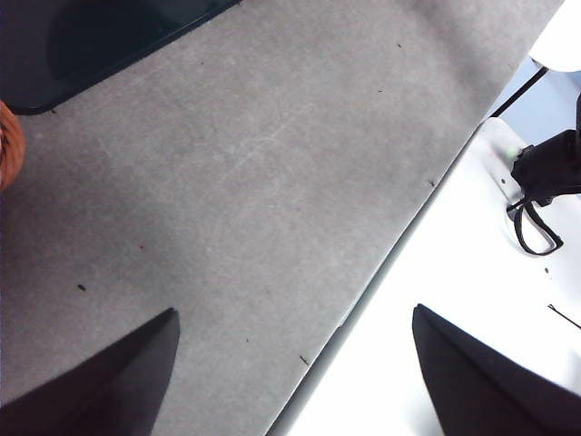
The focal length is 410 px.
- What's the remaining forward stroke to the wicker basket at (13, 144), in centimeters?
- 10.3 cm along the approach axis.
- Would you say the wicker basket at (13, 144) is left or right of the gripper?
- The answer is left.
